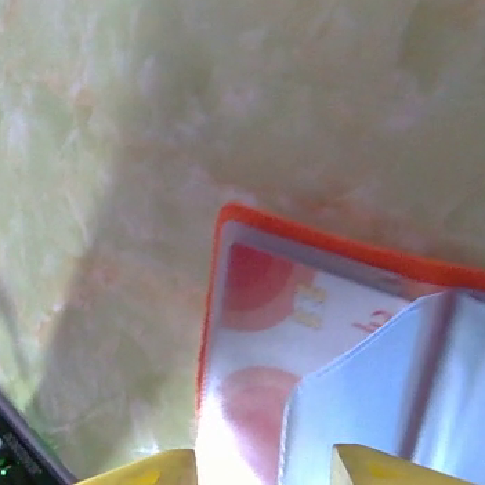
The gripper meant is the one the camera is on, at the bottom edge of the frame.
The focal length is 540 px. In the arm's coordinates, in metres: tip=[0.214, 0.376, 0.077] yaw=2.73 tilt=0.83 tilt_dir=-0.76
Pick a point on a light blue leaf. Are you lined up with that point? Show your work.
Light blue leaf: at (361, 386)
Spot straight below the gripper: (420, 383)
Gap right in the image ≈ -0.013 m
Gap up in the image ≈ -0.002 m
Image right, in the arm's axes = (cos(yaw), sin(yaw)) = (cos(2.73), sin(2.73)) = (-0.916, 0.400)
Image up, in the arm's axes = (-sin(yaw), cos(yaw)) = (-0.400, -0.916)
Move = gap right × image right + gap up × image up = -0.013 × (-0.916, 0.400) + (-0.002) × (-0.400, -0.916) = (0.013, -0.003) m
Target = tip + move = (0.214, 0.376) + (0.013, -0.003) = (0.227, 0.373) m
Length of the move = √(0.013² + (-0.003)²) = 0.013 m
Lined up (within 0.02 m)? 0.013 < 0.02, so yes
